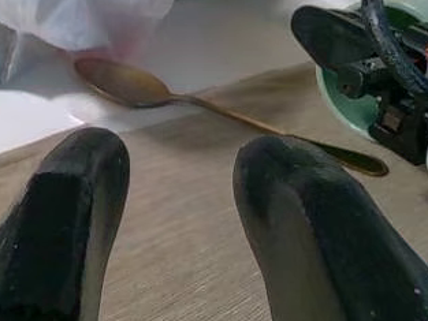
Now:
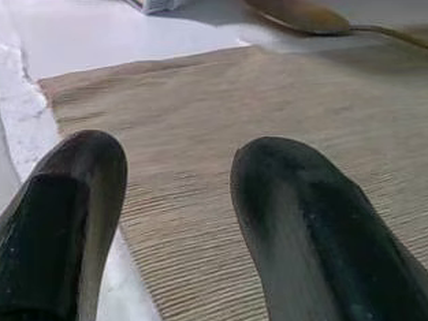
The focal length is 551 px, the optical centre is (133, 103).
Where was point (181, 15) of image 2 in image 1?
[14, 87]
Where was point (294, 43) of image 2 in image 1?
[120, 118]
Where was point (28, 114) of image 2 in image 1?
out of view
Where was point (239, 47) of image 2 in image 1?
[72, 128]
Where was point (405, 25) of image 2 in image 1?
[216, 87]
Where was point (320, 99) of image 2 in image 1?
[145, 189]
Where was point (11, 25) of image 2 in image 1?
out of view
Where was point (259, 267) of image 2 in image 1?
on the gripper
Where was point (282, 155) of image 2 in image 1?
on the gripper
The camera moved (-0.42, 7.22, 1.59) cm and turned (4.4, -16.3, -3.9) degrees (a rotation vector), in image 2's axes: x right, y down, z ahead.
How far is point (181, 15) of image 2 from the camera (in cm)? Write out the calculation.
Match in image 1: (14, 87)
Lens distortion: small
Without the rotation = (14, 87) rotated by (-4.4, 16.3, 3.9) degrees = (172, 127)
Parallax in y = 127 − 15 = 112 px
Pixels from centre = 127 − 103 = 24 px
Depth = (focal length × move down − pixels from centre × move ahead) / parallax = (551 × 7.22 − 24 × 1.59) / 112 = (3978.22 − 38.16) / 112 = 3940.06 / 112 = 35.2 cm
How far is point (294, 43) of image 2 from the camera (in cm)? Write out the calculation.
Match in image 1: (120, 118)
Lens distortion: small
Without the rotation = (120, 118) rotated by (-4.4, 16.3, 3.9) degrees = (278, 167)
Parallax in y = 167 − 43 = 124 px
Pixels from centre = 167 − 103 = 64 px
Depth = (focal length × move down − pixels from centre × move ahead) / parallax = (551 × 7.22 − 64 × 1.59) / 124 = (3978.22 − 101.76) / 124 = 3876.46 / 124 = 31.3 cm
